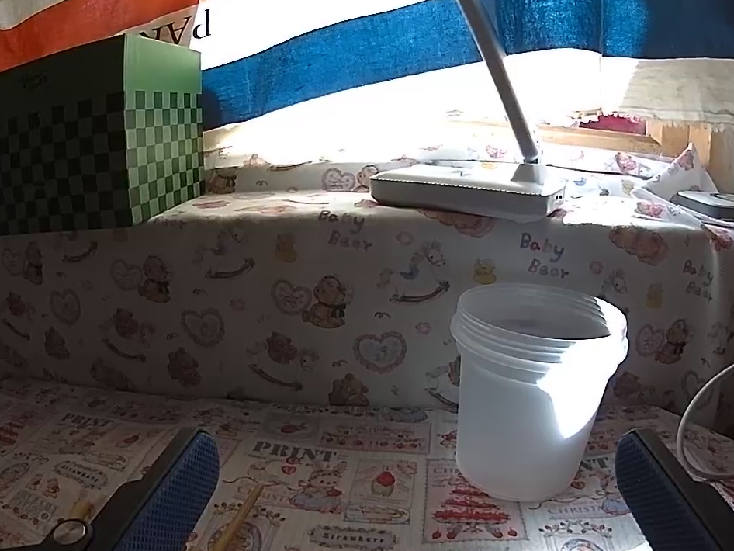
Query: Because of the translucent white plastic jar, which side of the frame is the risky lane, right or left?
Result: right
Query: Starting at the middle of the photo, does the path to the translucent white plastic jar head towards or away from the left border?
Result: away from
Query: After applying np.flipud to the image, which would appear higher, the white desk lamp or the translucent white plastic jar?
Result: the translucent white plastic jar
